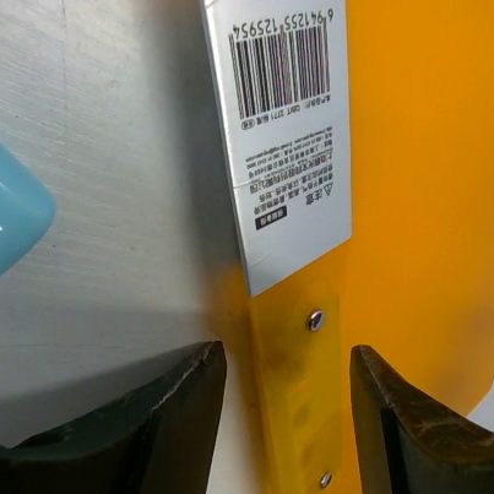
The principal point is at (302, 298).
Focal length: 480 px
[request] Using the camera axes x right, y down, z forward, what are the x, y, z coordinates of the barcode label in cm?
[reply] (-0.4, -4.1, 11.3)
